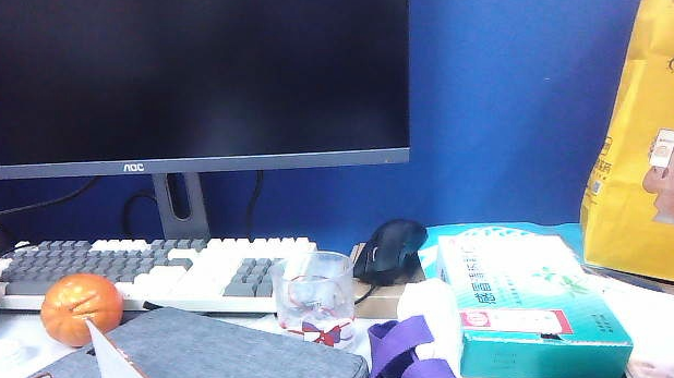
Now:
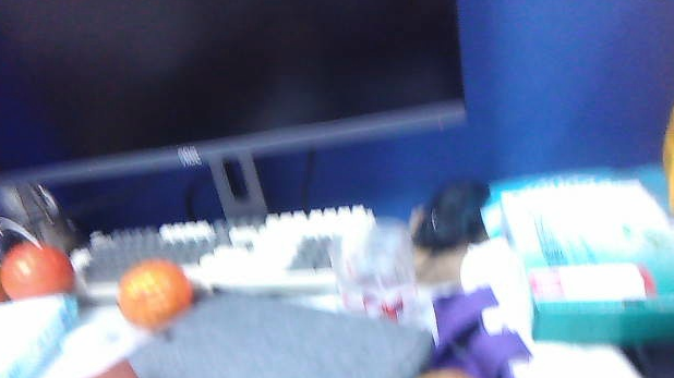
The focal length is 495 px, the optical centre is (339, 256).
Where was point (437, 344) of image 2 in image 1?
[371, 373]
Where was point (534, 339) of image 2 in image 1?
[463, 372]
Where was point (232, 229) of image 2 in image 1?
[171, 249]
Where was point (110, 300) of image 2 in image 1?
[32, 311]
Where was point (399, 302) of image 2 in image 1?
[337, 331]
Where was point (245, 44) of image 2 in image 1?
[204, 67]
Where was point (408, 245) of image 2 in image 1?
[348, 276]
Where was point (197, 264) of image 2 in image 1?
[130, 280]
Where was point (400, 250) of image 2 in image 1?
[341, 280]
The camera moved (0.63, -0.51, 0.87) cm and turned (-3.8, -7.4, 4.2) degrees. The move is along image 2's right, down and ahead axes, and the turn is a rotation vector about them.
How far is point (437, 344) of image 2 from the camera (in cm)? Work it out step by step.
Same point in image 1: (371, 373)
Lens distortion: small
Without the rotation = (371, 373) rotated by (3.8, 7.4, -4.2) degrees = (443, 336)
Parallax in y = 336 − 344 = -8 px, too small to triangulate
Estimated depth ≈ 38.6 cm
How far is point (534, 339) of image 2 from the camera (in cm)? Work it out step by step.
Same point in image 1: (463, 372)
Lens distortion: small
Without the rotation = (463, 372) rotated by (3.8, 7.4, -4.2) degrees = (539, 330)
Parallax in y = 330 − 339 = -9 px, too small to triangulate
Estimated depth ≈ 32.4 cm
